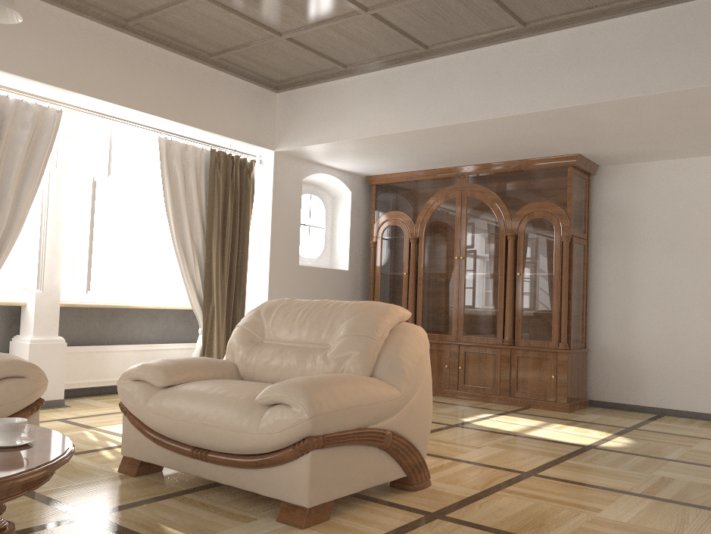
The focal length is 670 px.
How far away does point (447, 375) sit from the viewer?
6658mm

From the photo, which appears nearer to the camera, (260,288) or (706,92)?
(706,92)

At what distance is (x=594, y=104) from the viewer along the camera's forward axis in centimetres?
459

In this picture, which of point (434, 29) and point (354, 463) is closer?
point (354, 463)

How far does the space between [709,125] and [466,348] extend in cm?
286

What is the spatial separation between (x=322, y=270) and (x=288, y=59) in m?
2.21

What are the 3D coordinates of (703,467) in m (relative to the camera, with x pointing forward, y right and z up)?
(3.95, 2.04, -1.18)

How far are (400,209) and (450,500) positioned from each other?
14.6 feet

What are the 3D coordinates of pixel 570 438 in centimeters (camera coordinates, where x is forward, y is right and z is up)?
(472, 151, -120)

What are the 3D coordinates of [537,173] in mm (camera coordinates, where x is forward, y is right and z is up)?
(6291, 1696, 876)

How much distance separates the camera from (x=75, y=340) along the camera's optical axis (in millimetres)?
5695

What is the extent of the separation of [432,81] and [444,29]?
0.50m

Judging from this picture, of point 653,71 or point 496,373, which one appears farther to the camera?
point 496,373

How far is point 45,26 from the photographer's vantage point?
4582mm

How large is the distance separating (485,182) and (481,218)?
36cm

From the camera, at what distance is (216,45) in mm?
5359

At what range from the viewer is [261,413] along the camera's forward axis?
9.10ft

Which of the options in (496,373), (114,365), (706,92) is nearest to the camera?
(706,92)

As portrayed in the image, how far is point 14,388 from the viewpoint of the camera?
10.5ft

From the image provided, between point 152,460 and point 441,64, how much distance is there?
368 centimetres

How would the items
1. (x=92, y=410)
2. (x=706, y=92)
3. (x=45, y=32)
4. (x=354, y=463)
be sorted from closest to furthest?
(x=354, y=463) < (x=706, y=92) < (x=45, y=32) < (x=92, y=410)

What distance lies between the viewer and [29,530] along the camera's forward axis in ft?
8.05

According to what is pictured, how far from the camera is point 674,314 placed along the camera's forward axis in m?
6.01
